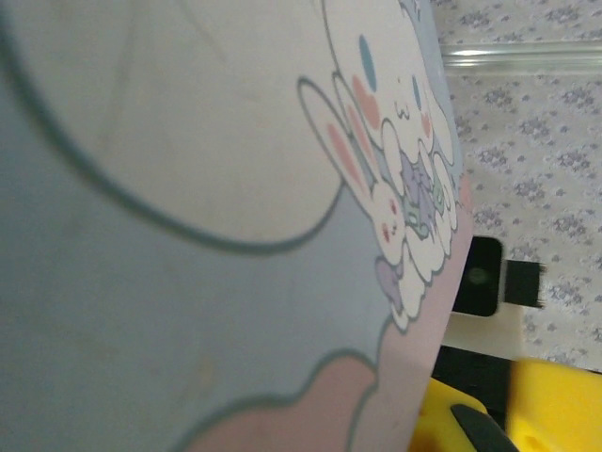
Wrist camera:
- If I'm looking through this camera, how far away is the point at (x=483, y=40)?
- 676mm
- Compare the depth of the point at (x=446, y=372) and the point at (x=502, y=23); which is closer to the camera?
- the point at (x=446, y=372)
- How far into the scene is the point at (x=505, y=181), counting from the camera?
- 667mm
- Distance of the point at (x=499, y=157) from the lens?
- 676mm
- How far are the point at (x=483, y=40) and the point at (x=568, y=56) from each other?
- 147mm
- How far from the point at (x=581, y=158) is the point at (x=502, y=23)?
- 272mm
- Estimate the real-world distance between the point at (x=499, y=157) and the point at (x=446, y=372).
- 611mm
- Along the viewing direction, how far away is the point at (x=568, y=56)?
- 650mm
